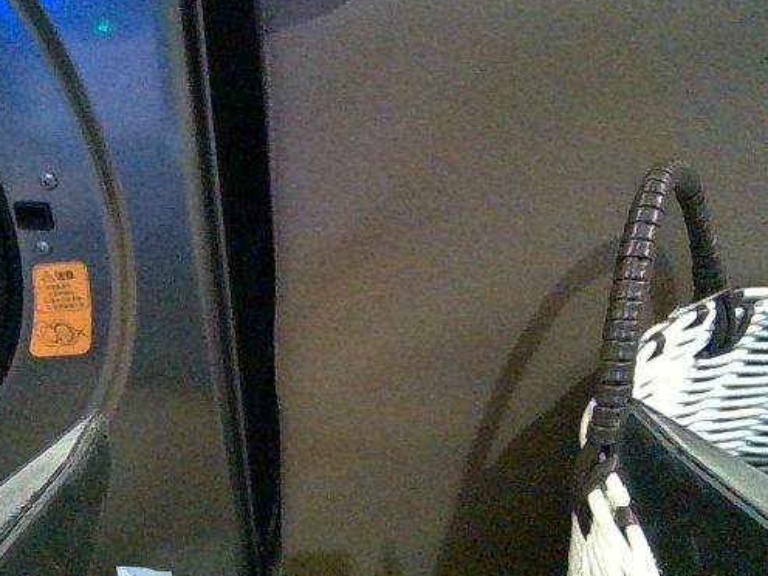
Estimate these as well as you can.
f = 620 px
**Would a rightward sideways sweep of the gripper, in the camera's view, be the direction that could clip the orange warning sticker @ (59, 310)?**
no

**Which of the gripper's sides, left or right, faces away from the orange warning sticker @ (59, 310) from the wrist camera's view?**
right

